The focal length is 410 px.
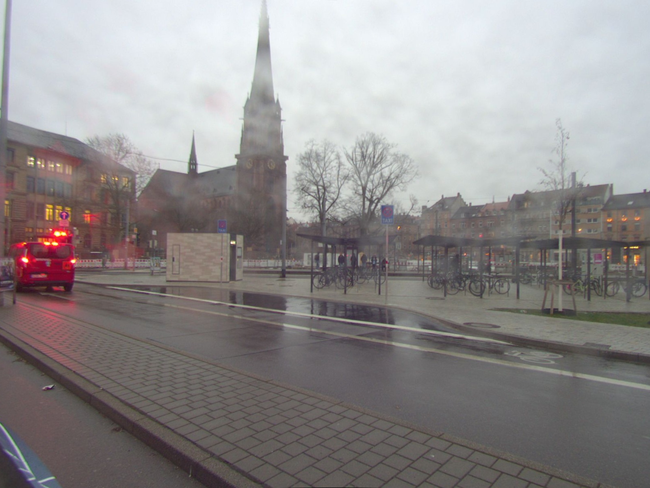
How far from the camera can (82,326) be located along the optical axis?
7703 millimetres

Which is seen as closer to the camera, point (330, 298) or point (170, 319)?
point (330, 298)

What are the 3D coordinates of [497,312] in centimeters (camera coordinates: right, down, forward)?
(518, 200, 1206)

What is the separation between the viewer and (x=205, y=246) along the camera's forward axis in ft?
77.2

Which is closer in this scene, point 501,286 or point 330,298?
point 330,298

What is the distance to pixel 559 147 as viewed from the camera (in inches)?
484

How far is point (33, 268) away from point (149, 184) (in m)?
52.7

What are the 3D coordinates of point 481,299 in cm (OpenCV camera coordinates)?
(641, 220, 1645)

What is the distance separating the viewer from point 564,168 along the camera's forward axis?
12328mm

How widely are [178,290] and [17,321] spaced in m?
15.5

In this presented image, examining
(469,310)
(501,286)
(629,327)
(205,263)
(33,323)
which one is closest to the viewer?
(33,323)

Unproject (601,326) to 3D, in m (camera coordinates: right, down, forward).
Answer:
(6.36, 1.85, 9.17)

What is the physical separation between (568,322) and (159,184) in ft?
220

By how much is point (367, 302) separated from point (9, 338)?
32.1 ft

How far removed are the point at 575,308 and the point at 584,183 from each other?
15.1 ft

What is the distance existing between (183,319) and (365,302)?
13.6 m

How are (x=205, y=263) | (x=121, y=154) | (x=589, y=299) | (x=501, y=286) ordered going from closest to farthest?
(x=589, y=299)
(x=501, y=286)
(x=205, y=263)
(x=121, y=154)

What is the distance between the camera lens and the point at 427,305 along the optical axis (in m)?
13.5

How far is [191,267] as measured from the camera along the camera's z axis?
23601 mm

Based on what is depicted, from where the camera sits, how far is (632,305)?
15.1 m

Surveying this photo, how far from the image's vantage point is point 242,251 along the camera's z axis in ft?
85.4

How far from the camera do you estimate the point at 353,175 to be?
62317 millimetres
